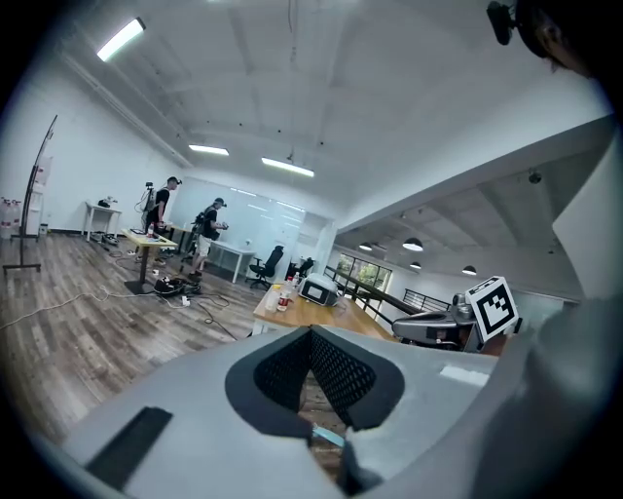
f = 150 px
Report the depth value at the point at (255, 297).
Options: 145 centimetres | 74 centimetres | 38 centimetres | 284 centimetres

284 centimetres

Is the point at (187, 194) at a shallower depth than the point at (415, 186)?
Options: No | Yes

No

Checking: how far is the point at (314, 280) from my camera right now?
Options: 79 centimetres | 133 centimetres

133 centimetres

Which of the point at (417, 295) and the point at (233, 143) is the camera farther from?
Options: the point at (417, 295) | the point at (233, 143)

the point at (417, 295)

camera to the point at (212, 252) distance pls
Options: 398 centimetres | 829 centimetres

398 centimetres

